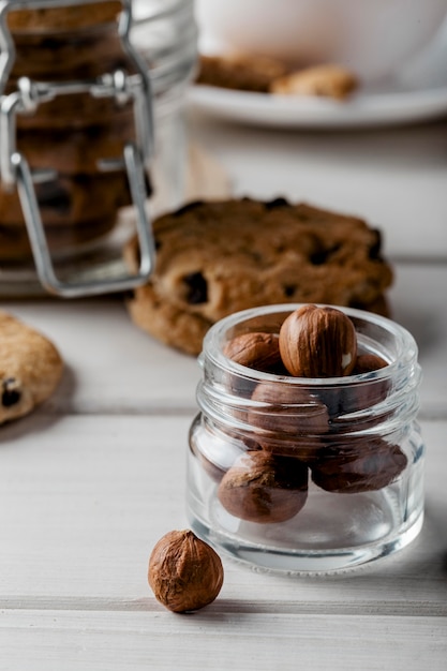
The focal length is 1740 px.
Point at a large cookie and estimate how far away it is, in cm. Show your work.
Location: (254, 265)
Edges: (134, 291), (378, 248)
Size in pixels = sqrt((378 - 134)^2 + (291 - 248)^2) = 248 px
Physical size ≈ 6.7 cm
Depth = focal length * physical size / size in pixels = 1740 * 6.7 / 248 = 47.0 cm
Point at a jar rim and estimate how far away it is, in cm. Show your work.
Location: (284, 310)
Edges: (203, 344), (417, 348)
Size in pixels = sqrt((417 - 203)^2 + (348 - 344)^2) = 214 px
Physical size ≈ 4.7 cm
Depth = focal length * physical size / size in pixels = 1740 * 4.7 / 214 = 38.2 cm
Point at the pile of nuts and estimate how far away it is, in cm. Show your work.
Location: (304, 420)
Edges: (281, 521), (330, 307)
Size in pixels = sqrt((330 - 281)^2 + (521 - 307)^2) = 220 px
Physical size ≈ 4.6 cm
Depth = focal length * physical size / size in pixels = 1740 * 4.6 / 220 = 36.4 cm
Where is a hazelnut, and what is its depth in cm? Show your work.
Location: (358, 466)
Edges: (312, 475), (406, 458)
Size in pixels = sqrt((406 - 312)^2 + (475 - 458)^2) = 96 px
Physical size ≈ 2.0 cm
Depth = focal length * physical size / size in pixels = 1740 * 2.0 / 96 = 36.2 cm
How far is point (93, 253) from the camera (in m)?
0.512
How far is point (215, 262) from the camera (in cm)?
46.3
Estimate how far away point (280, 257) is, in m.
0.467
